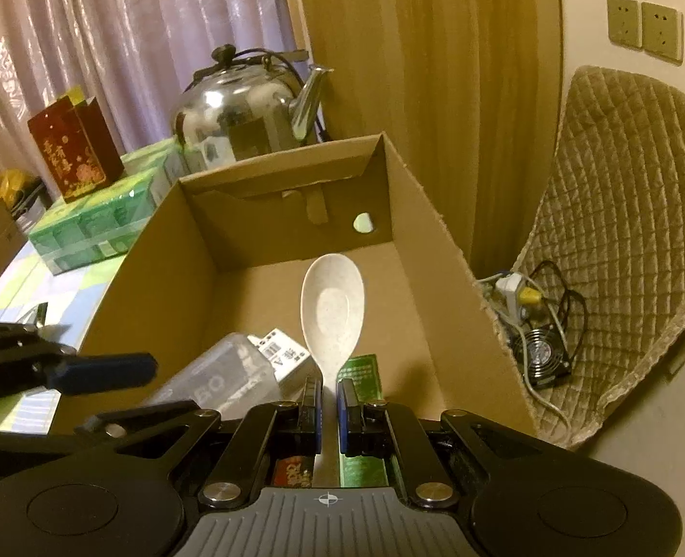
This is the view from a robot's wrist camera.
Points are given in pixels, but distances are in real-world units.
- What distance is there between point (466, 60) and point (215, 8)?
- ~103.5 cm
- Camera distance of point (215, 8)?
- ~101.2 cm
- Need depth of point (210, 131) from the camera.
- ~45.9 cm
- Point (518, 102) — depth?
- ~59.4 cm
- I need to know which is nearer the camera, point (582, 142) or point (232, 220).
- point (232, 220)
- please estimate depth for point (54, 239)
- ~43.4 cm
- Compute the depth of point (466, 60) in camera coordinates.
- ~53.8 cm
